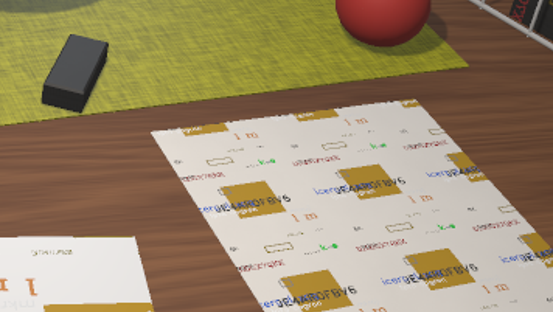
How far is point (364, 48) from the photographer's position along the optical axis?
3.378 feet

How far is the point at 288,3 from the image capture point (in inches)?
41.86

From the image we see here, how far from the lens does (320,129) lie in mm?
932

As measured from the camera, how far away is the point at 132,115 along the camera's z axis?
0.902 meters
